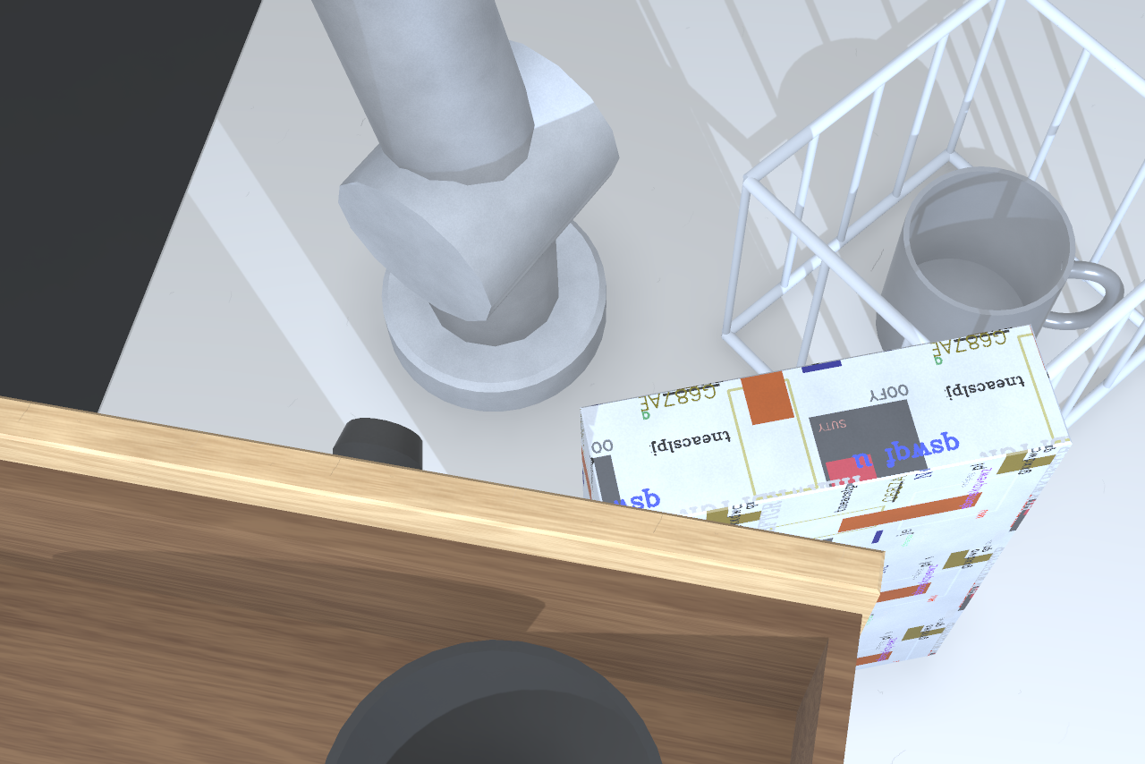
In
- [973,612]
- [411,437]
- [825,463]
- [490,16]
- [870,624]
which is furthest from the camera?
[973,612]

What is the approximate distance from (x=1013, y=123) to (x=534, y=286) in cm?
34.5

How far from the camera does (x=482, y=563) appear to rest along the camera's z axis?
1.508ft

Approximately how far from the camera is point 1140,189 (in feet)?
3.374

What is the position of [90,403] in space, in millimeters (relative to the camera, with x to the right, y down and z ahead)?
(-569, 26, 1984)

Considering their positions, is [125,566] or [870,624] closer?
[125,566]

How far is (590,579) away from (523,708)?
5.0 cm

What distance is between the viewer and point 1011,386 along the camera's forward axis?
0.649 m

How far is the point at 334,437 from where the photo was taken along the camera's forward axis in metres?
0.970

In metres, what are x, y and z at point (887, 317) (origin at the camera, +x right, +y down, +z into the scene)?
(0.150, -0.031, 0.798)

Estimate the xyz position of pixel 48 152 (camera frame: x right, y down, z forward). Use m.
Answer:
(-0.664, -0.291, 2.132)

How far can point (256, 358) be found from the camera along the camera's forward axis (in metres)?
0.992

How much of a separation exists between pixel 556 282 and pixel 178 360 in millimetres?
232

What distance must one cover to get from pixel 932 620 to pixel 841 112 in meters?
0.259

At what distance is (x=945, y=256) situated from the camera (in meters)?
1.004

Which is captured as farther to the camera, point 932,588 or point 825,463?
point 932,588

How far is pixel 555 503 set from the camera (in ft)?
1.462

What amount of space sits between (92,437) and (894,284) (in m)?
0.571

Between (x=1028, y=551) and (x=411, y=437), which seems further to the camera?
(x=1028, y=551)

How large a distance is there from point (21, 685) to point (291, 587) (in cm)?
9.9

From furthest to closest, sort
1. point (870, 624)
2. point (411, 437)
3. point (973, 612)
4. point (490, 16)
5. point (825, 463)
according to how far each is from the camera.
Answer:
point (973, 612), point (870, 624), point (490, 16), point (825, 463), point (411, 437)

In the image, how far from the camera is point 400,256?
86.1 cm

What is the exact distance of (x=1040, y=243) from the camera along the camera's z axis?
0.941m
